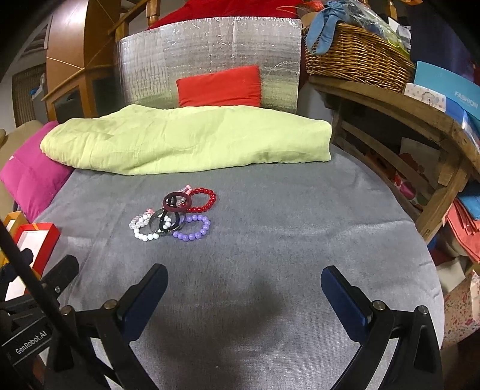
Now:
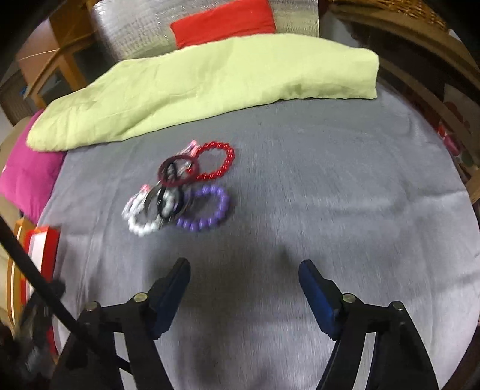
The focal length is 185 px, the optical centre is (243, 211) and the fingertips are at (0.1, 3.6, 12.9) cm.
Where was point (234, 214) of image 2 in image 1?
[212, 233]
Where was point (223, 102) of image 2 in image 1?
[211, 161]
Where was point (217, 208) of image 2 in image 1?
[202, 228]
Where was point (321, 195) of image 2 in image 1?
[271, 226]
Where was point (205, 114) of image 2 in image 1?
[197, 168]
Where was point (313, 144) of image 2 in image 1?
[271, 194]
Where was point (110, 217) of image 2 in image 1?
[115, 228]
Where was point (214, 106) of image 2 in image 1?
[204, 163]
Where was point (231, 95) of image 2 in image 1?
[217, 156]
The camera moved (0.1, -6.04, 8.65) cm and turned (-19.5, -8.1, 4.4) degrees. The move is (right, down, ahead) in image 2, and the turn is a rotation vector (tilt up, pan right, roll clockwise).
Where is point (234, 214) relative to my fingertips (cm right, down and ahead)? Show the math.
Same point in image 1: (212, 233)
Lens distortion: small
Without the rotation = (212, 233) rotated by (19.5, 8.1, -4.4) degrees = (238, 171)
Disparity in y = 171 - 214 = -43 px
Pixels from centre = 171 - 211 = -40 px
Depth = (focal length · move down - pixels from centre · move ahead) / disparity = (185 · (-6.04) - (-40) · 8.65) / (-43) = (-1117.4 - (-346)) / (-43) = -771.4 / (-43) = 17.9 cm
Right of the camera = (x - centre x) · depth / focal length = (234 - 243) · 17.9 / 185 = -0.9 cm
Down from the camera = (y - centre y) · depth / focal length = (214 - 211) · 17.9 / 185 = 0.3 cm
Offset = (right, down, depth) - fingertips = (-0.9, 0.3, 17.9) - (0.1, 3.6, 12.9) = (-1.0, -3.3, 5.0) cm
If I closed now, would that point be between the fingertips? no
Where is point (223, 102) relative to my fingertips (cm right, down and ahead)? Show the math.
Same point in image 1: (211, 161)
Lens distortion: too large to triangulate
Depth by eye ≈ 26.7 cm
Right of the camera ≈ -3.3 cm
Down from the camera ≈ -18.1 cm
Offset = (right, down, depth) - fingertips = (-3.3, -18.1, 26.7) - (0.1, 3.6, 12.9) = (-3.4, -21.7, 13.8) cm
If I closed now, would that point be between the fingertips? no
